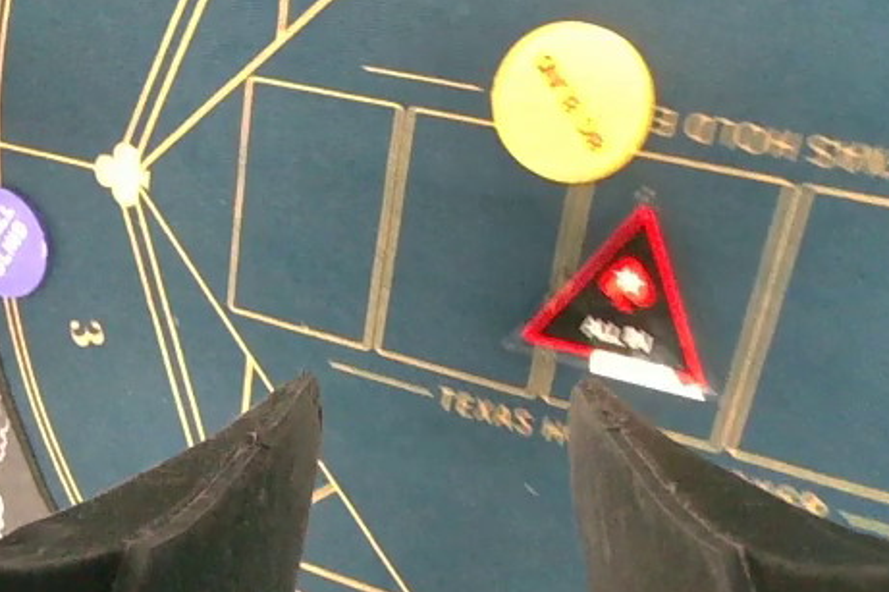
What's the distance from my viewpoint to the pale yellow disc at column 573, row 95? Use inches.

9.2in

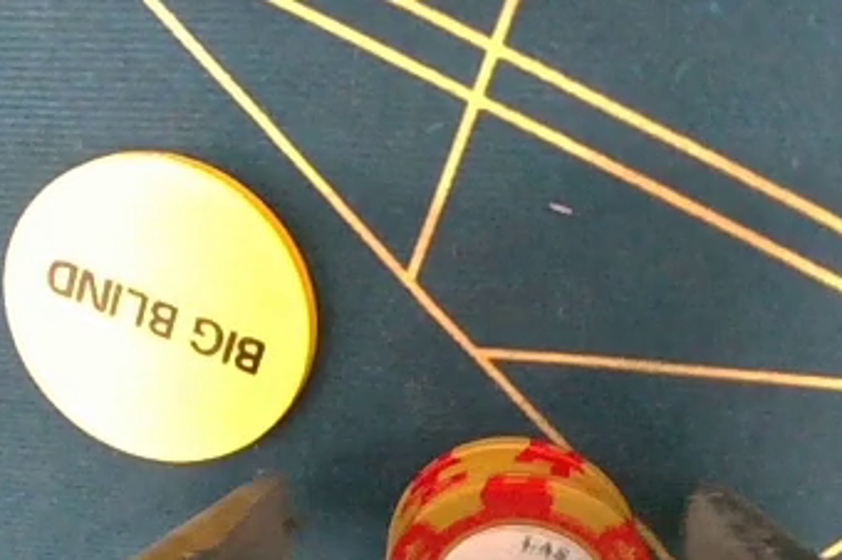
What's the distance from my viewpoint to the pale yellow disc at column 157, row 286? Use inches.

5.7in

